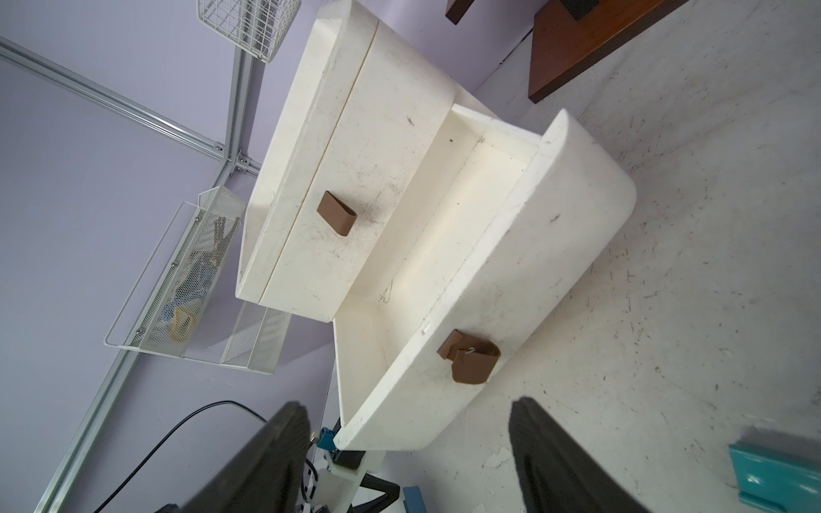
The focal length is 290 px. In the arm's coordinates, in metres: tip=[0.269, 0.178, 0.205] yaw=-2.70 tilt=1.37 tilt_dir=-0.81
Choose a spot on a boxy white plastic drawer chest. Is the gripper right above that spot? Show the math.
Boxy white plastic drawer chest: at (355, 177)
Spot straight below the gripper: (674, 470)
Offset right in the image ≈ -0.058 m
Offset up in the image ≈ 0.184 m
Image right, in the arm's axes = (cos(yaw), sin(yaw)) = (cos(-2.70), sin(-2.70)) = (-0.904, -0.427)
Image up, in the arm's axes = (-sin(yaw), cos(yaw)) = (0.427, -0.904)
Move = offset right · image right + offset up · image up = -0.058 · (-0.904, -0.427) + 0.184 · (0.427, -0.904) = (0.131, -0.142) m
Target = tip + move = (0.269, 0.178) + (0.131, -0.142) = (0.400, 0.036) m
Length of the move = √(0.131² + (-0.142)²) = 0.193 m
Lined up (within 0.02 m)? 0.193 ≥ 0.02, so no
